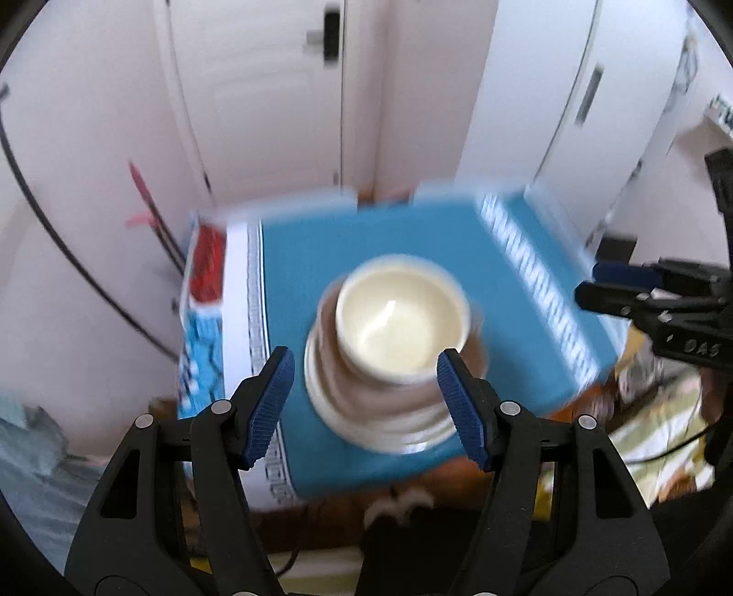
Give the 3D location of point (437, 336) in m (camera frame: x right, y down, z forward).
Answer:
(0.062, 0.045, 0.239)

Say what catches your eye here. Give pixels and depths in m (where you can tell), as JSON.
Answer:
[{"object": "black cable", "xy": [69, 252]}, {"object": "blue tablecloth", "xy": [321, 239], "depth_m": 0.400}, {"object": "cream bowl", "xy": [403, 317], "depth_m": 0.258}]

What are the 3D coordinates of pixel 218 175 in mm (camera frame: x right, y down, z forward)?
(-711, -524, 1147)

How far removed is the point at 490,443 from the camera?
0.211ft

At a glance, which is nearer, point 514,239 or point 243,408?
point 243,408

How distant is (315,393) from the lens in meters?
0.261

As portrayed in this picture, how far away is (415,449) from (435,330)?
0.125m

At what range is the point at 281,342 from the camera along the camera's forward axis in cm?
31.1

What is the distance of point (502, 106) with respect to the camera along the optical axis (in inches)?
18.91

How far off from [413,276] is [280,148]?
1169 millimetres

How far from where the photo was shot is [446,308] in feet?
0.761

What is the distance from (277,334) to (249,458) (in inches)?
10.46

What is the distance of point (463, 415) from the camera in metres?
0.083

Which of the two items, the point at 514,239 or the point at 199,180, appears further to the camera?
the point at 199,180

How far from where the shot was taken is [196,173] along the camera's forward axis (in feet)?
3.550

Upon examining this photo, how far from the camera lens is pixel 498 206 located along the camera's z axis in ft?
1.535

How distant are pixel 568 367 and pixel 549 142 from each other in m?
0.603

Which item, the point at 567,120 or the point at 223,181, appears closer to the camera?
the point at 567,120
